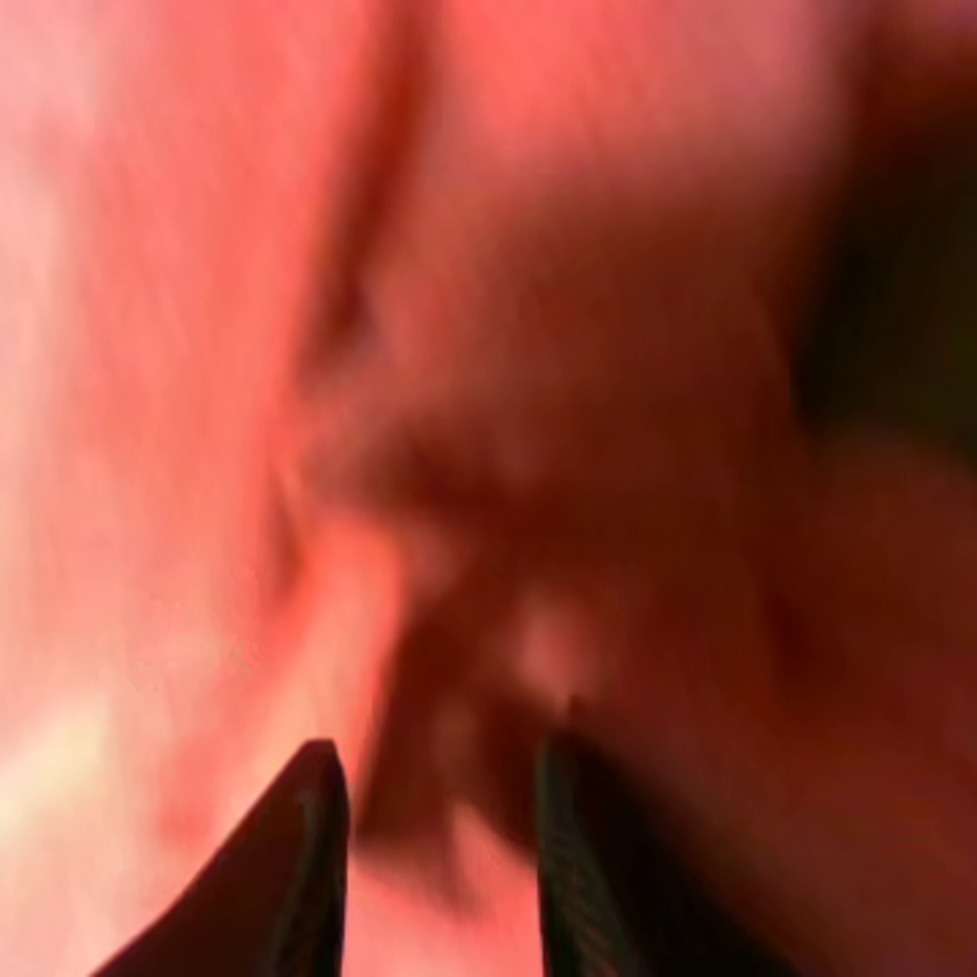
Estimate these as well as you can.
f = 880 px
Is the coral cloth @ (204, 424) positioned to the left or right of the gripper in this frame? left
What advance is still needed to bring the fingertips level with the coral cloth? 5 centimetres
